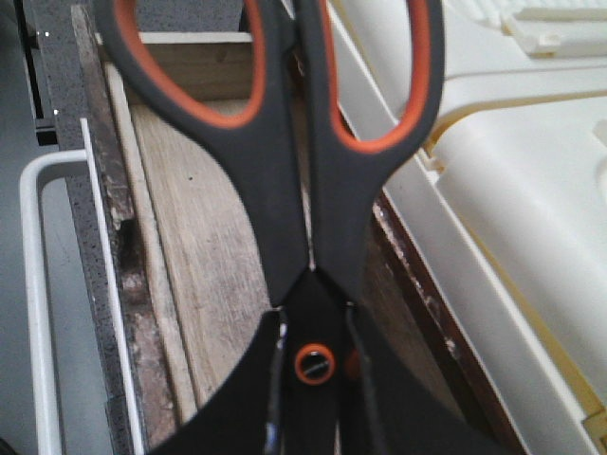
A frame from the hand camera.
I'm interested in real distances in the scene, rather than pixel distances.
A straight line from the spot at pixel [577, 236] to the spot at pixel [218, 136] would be 11.3 cm long.
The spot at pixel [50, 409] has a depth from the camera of 16.8 cm.
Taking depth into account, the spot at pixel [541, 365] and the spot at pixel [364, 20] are 15.2 cm apart.
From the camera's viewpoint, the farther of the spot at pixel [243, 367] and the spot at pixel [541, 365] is the spot at pixel [541, 365].
